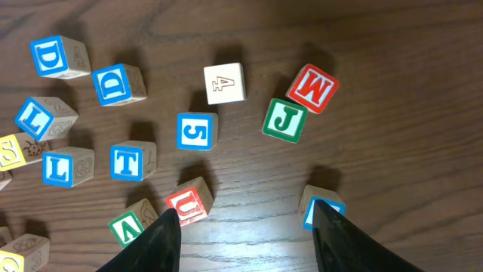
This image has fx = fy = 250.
Question: Which way would a fan aimed from the cube at x=59, y=53 at the green block at x=285, y=118 push the air, left or right as seen by the camera?
Answer: right

Question: If the cube at x=59, y=53 tows the blue letter block at x=197, y=135 behind it, which way is the pair heading in the image, right or left?
Answer: left

Question: Which way in the image should the blue letter block at x=197, y=135 be dragged so it ends up nearer the green block at x=285, y=118, left or right?
Answer: right

